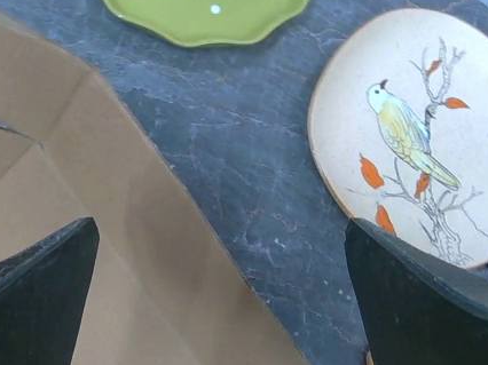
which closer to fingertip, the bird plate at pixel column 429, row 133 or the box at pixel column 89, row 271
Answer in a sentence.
The box is nearer.

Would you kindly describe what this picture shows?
Two dark gripper fingers reach over a dark blue-grey marbled surface holding an open brown cardboard box, part of a green dish with a wavy rim, and a round pale plate decorated with a bird on a branch.

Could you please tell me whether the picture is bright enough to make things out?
Yes, the lighting is bright enough to make things out clearly, though the image is a little soft.

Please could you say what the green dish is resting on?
The green dish is on a dark blue-grey surface with a marbled pattern.

